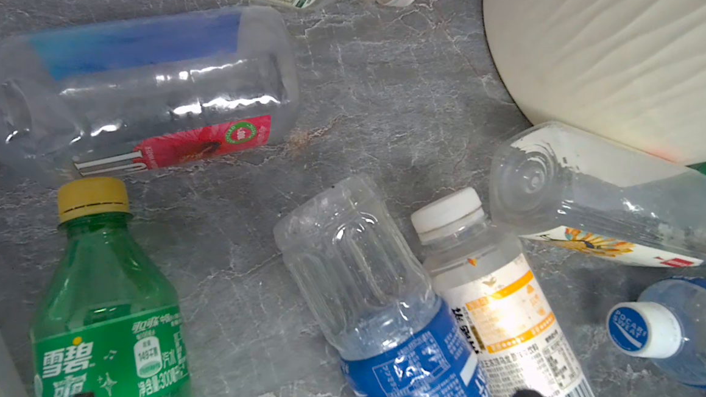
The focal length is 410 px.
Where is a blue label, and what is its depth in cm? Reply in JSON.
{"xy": [421, 386], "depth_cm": 18.7}
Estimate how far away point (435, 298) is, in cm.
21.0
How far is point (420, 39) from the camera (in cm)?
30.8
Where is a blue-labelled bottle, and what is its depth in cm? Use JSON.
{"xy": [388, 323], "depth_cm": 19.3}
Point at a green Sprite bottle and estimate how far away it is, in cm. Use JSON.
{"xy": [104, 336], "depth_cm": 16.2}
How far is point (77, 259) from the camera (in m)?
0.183
